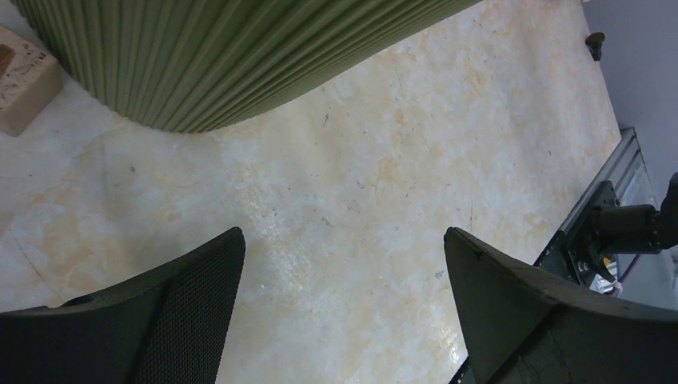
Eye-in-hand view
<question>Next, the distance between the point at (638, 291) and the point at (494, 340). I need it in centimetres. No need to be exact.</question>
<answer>63 centimetres</answer>
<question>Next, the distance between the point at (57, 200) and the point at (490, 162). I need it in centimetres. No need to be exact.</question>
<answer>34 centimetres</answer>
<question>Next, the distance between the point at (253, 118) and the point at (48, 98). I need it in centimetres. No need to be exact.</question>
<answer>9 centimetres</answer>
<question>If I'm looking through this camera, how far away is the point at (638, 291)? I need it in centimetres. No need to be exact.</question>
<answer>55 centimetres</answer>
